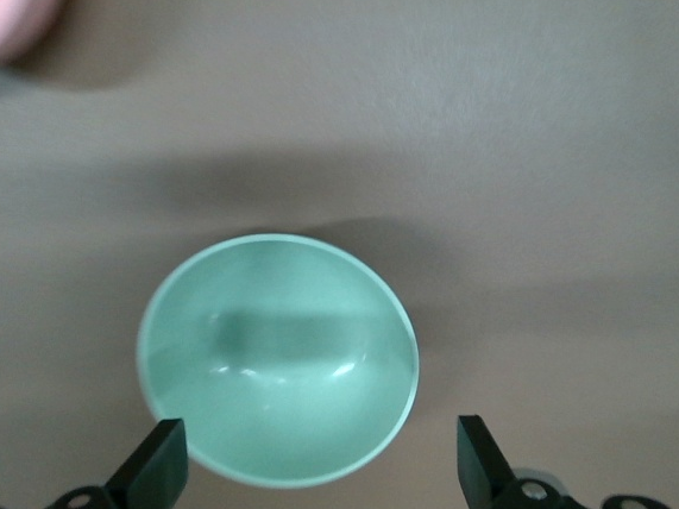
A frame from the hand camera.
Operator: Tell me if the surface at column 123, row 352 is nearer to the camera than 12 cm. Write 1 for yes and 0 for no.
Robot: 0
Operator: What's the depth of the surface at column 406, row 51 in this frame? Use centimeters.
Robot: approximately 23.4 cm
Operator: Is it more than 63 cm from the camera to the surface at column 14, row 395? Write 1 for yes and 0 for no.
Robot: 0
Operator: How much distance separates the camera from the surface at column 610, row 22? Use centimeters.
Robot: approximately 22.6 cm
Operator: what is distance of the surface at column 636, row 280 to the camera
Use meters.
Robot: approximately 0.262 m
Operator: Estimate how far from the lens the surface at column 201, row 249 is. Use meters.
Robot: approximately 0.268 m
